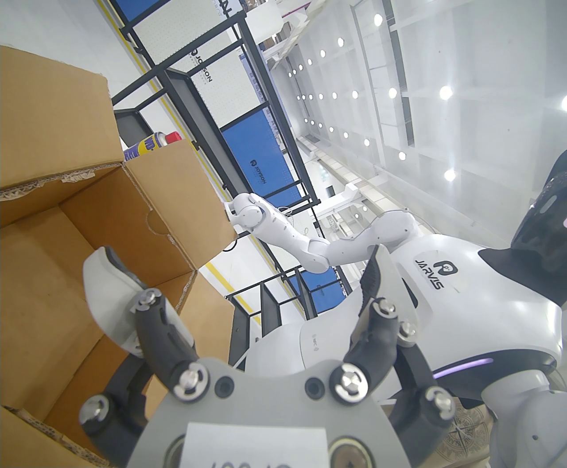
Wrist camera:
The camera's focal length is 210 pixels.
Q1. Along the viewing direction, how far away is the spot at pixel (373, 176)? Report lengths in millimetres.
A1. ~6449 millimetres

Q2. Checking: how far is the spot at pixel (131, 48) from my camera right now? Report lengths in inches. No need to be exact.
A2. ~84 inches

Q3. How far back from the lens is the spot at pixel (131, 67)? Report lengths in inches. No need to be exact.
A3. ~78 inches

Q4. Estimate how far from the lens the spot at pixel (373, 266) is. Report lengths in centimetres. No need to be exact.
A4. ~11 centimetres

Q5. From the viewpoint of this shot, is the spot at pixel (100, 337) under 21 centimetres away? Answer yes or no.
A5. no

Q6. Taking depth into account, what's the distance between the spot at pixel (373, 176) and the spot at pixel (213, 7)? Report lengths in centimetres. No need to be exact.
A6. ~580 centimetres

